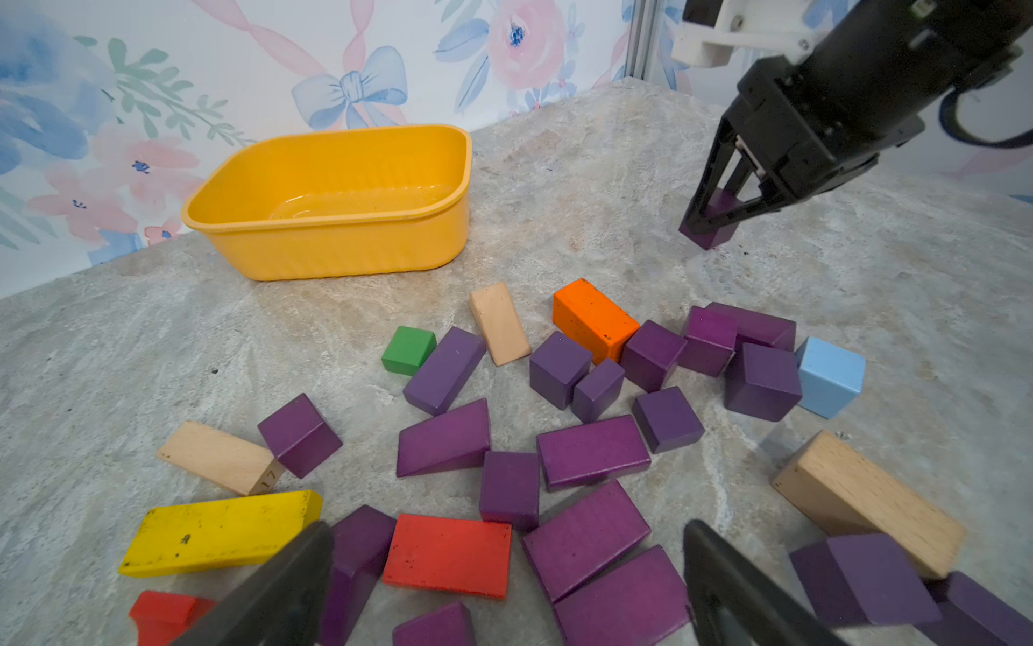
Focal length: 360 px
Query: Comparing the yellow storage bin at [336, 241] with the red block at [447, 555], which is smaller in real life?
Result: The red block.
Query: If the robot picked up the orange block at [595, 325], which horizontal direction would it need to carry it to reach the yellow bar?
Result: Left.
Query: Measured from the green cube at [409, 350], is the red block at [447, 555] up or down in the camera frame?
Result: Down.
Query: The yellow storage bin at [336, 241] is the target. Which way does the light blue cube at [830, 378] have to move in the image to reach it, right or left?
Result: Left.
